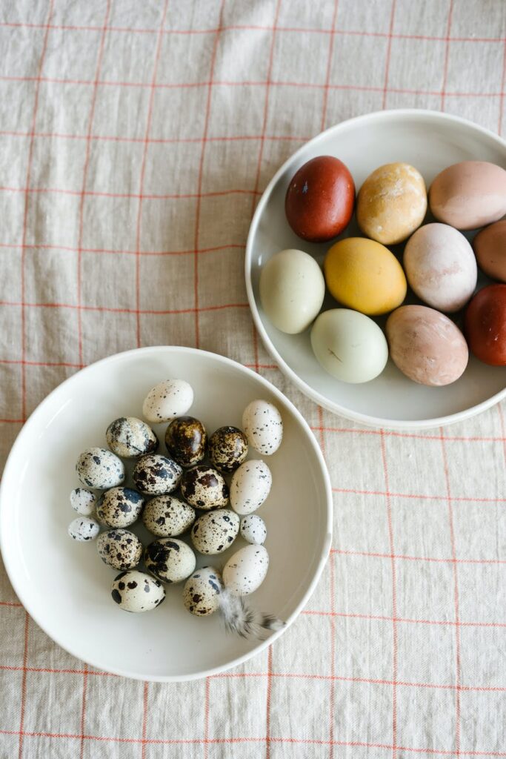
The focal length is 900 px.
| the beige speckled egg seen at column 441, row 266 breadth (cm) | 4 |
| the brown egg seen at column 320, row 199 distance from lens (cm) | 52 |
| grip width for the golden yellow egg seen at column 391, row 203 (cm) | 4 |
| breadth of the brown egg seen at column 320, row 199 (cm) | 4 |
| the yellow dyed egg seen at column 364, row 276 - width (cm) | 4 |
